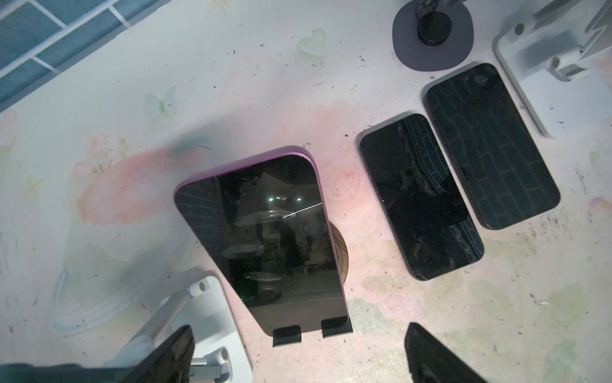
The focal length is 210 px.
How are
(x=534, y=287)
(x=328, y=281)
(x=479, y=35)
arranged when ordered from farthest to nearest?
(x=479, y=35), (x=534, y=287), (x=328, y=281)

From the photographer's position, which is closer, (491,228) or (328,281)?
(328,281)

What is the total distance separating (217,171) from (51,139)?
13.08 inches

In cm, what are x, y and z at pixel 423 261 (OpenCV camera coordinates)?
(11.8, 5.1, 20.4)

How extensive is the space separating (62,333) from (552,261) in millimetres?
515

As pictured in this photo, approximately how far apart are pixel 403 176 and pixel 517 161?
0.347 feet

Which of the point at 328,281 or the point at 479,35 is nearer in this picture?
the point at 328,281

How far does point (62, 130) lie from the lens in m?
0.27

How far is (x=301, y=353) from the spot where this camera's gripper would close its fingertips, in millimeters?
146

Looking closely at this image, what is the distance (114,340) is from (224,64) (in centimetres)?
31.6

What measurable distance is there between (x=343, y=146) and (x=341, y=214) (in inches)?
2.68

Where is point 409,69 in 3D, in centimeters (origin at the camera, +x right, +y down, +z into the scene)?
(11.8, -13.5, 22.8)

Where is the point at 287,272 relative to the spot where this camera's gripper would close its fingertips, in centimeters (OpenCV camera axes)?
(-0.7, -1.4, 2.9)

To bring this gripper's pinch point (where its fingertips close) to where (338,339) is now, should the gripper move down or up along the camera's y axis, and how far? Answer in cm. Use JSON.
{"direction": "down", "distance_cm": 7.3}

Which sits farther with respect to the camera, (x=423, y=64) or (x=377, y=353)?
(x=423, y=64)

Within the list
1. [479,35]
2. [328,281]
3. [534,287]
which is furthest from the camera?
[479,35]

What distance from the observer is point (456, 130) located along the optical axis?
0.696 feet

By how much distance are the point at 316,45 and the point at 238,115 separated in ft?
0.38

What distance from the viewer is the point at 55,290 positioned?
0.25 meters

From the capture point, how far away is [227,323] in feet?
0.73

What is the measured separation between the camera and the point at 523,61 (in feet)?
0.70

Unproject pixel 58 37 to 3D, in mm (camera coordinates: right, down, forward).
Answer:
(-308, -202, 275)

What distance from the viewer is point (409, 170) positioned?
0.700 ft

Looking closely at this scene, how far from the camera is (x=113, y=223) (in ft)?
0.82

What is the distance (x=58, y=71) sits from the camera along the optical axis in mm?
298

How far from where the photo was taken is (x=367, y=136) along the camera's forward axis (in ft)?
0.71

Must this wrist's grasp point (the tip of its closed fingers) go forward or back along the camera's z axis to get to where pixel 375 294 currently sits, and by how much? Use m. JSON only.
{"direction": "forward", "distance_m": 0.116}
